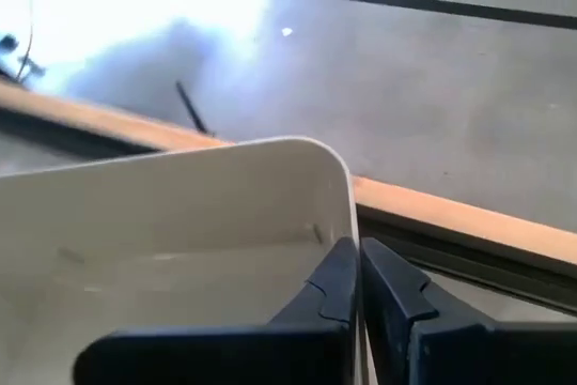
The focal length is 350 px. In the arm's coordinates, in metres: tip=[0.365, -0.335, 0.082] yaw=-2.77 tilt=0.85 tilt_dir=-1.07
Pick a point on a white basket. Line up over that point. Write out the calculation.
White basket: at (182, 239)
Going straight down, the gripper lands at: (373, 296)
Error right in the picture ≈ -0.103 m
Error up in the picture ≈ 0.030 m
Picture right, in the arm's axes = (cos(yaw), sin(yaw)) = (cos(-2.77), sin(-2.77)) = (-0.932, -0.363)
Picture up, in the arm's axes = (-sin(yaw), cos(yaw)) = (0.363, -0.932)
Move = error right × picture right + error up × picture up = -0.103 × (-0.932, -0.363) + 0.030 × (0.363, -0.932) = (0.107, 0.009) m
New position = tip + move = (0.365, -0.335) + (0.107, 0.009) = (0.472, -0.326) m
Distance to move = √(0.107² + 0.009²) = 0.107 m
Lined up before moving (within 0.02 m)? 0.107 ≥ 0.02, so no
